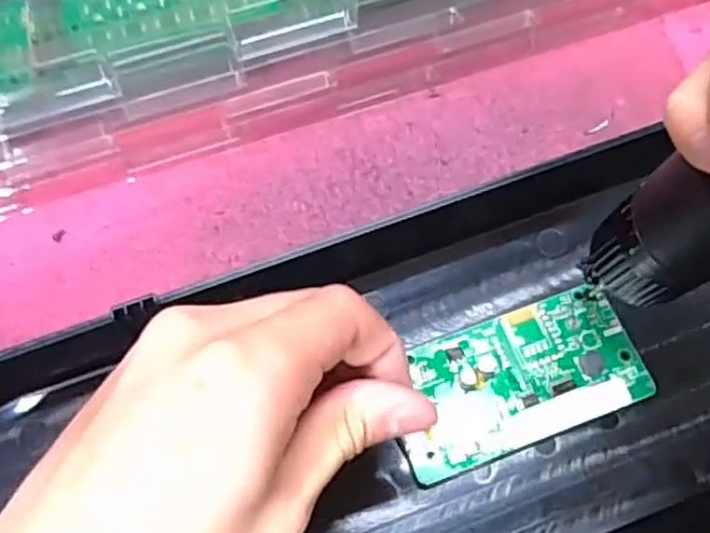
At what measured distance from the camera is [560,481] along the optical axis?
25.2 cm

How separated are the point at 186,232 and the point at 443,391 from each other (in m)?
0.13

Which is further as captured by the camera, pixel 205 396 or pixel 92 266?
pixel 92 266

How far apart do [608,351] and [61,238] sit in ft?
0.76

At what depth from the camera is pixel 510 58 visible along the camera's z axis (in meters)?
0.33

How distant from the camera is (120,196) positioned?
1.015 feet

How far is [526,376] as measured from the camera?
262 mm

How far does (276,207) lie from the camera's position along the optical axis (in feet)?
1.01

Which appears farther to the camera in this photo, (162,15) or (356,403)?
(162,15)

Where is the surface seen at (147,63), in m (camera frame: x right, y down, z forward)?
(-0.084, -0.082, 0.280)

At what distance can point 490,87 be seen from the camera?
0.33 meters

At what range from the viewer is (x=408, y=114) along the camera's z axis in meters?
0.33

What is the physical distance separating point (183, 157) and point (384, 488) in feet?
0.56

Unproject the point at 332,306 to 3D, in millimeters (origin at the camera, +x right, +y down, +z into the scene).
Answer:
(-6, 11, 185)

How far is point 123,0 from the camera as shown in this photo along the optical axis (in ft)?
1.01

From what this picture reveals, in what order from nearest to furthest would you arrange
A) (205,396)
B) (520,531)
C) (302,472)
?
1. (205,396)
2. (302,472)
3. (520,531)

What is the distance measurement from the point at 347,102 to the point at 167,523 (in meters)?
0.22

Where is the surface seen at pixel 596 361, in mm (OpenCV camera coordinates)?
(91, 36, 263)

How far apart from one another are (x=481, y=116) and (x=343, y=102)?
6.5cm

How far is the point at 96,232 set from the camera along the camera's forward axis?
302 millimetres

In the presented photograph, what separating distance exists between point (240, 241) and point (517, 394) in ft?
0.43

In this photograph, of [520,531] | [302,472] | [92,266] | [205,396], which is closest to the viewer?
[205,396]

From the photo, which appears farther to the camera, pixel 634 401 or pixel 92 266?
pixel 92 266
